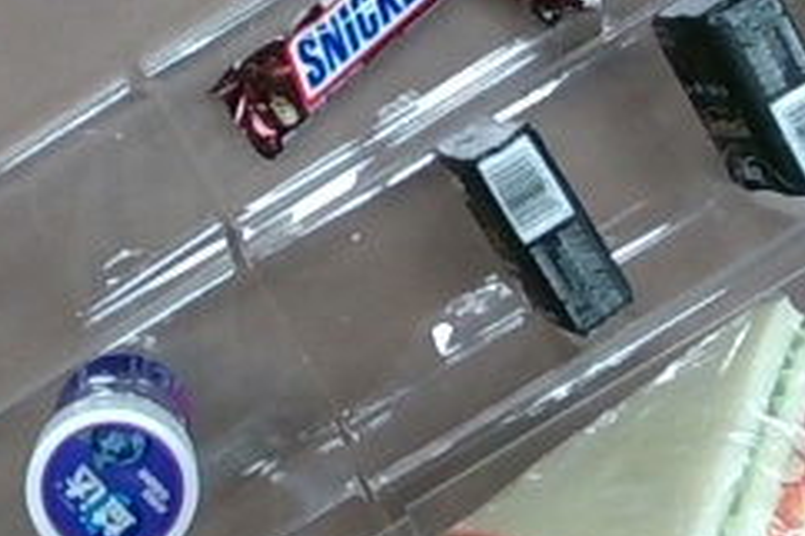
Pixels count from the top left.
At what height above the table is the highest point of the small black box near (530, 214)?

The top of the small black box near (530, 214) is 141 mm above the table.

